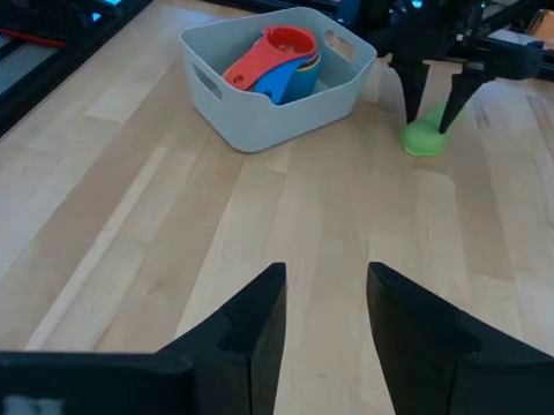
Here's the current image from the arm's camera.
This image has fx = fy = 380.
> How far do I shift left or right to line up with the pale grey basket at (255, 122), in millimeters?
left by 47 mm
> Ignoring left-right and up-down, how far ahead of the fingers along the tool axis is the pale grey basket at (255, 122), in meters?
0.293 m
